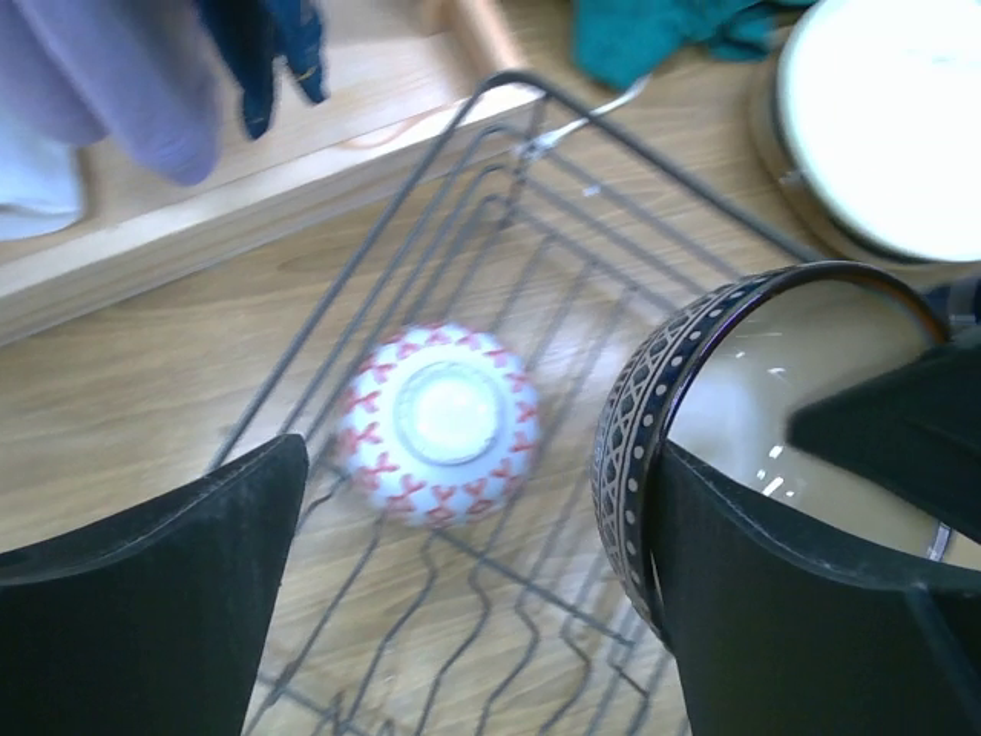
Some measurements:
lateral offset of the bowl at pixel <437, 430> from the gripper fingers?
Approximately 0.021 m left.
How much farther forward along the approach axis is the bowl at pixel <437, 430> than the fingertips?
Something like 0.083 m.
